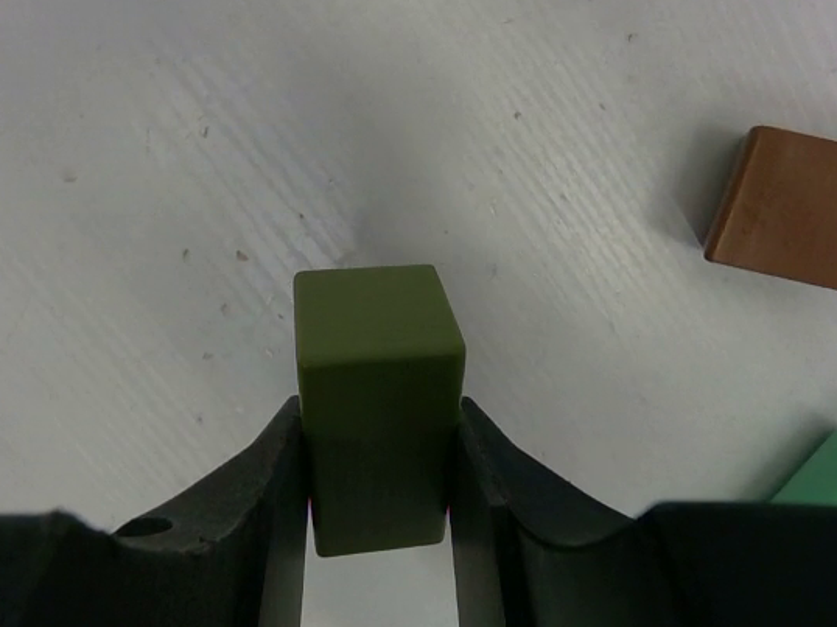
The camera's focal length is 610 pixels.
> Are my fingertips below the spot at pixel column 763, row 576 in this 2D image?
no
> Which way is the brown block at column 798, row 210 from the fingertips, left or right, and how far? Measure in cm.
8.5 centimeters right
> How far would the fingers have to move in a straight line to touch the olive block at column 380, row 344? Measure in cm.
4.5 centimeters
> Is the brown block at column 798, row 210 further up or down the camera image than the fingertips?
up
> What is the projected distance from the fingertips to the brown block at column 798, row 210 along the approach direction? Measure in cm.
1.5 centimeters
